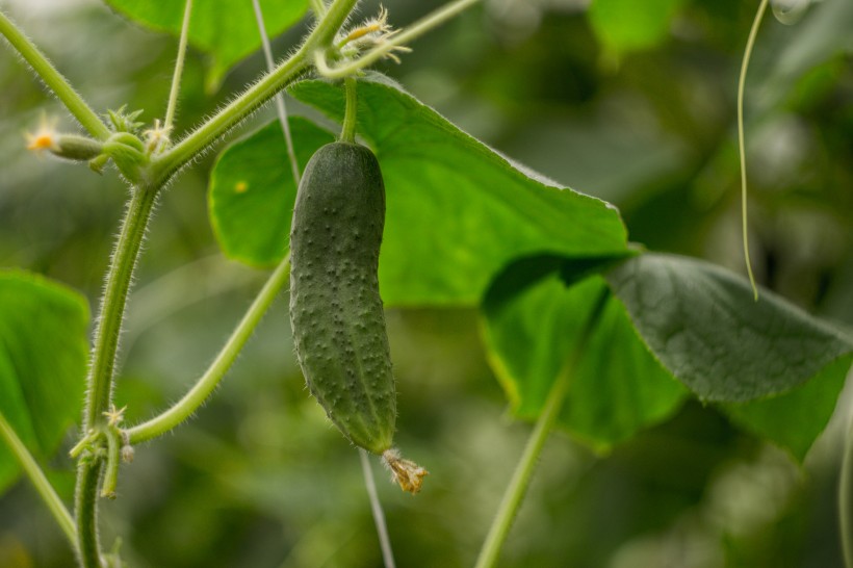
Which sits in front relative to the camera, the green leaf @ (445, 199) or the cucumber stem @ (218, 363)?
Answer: cucumber stem
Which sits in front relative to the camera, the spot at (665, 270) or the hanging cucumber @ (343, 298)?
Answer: hanging cucumber @ (343, 298)
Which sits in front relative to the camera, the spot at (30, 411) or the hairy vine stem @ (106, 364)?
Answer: hairy vine stem @ (106, 364)
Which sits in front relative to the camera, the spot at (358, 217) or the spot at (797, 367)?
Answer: spot at (358, 217)
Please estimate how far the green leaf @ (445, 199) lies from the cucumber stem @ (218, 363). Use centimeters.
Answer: 15.1
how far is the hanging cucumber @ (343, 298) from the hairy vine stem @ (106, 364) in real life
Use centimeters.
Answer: 8.0
